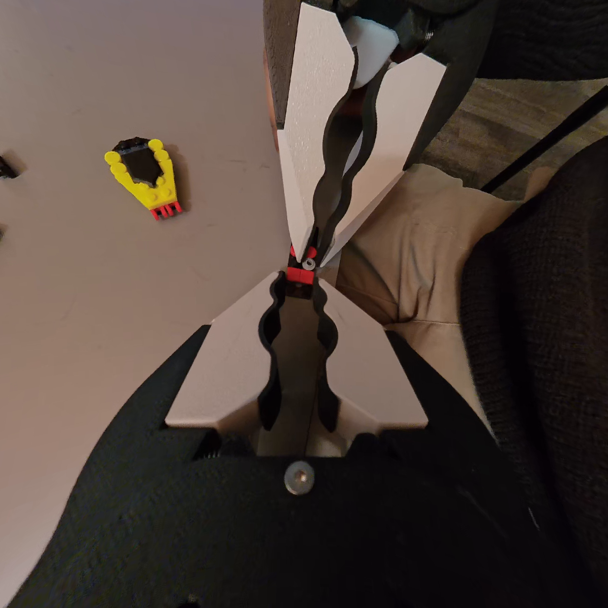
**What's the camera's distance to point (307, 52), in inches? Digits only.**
4.0

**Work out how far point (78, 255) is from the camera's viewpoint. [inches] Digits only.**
5.3

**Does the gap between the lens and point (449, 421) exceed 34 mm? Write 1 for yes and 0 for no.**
1

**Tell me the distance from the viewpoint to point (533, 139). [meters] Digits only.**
1.336

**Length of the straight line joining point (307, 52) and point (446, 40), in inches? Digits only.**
2.2

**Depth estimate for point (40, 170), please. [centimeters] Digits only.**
14.3

